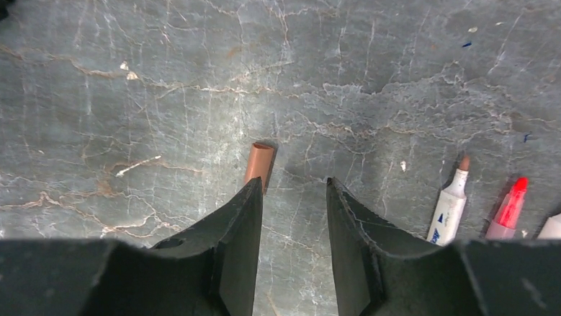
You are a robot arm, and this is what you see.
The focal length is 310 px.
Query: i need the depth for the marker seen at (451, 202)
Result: 157 mm or so.
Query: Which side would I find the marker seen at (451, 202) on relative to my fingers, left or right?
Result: Confirmed: right.
